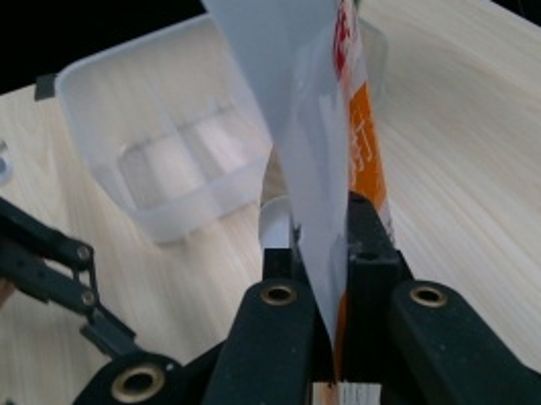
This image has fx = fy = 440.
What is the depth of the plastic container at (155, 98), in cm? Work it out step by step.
Actual size ≈ 16.3 cm
Edges: (125, 44), (213, 218)
Size in the image = √((213 - 125)² + (218 - 44)²) = 195 px
Depth = focal length · actual size / size in the image = 440 · 16.3 / 195 = 36.8 cm
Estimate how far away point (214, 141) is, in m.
0.413
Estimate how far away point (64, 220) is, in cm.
36.9
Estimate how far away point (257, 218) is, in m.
0.352
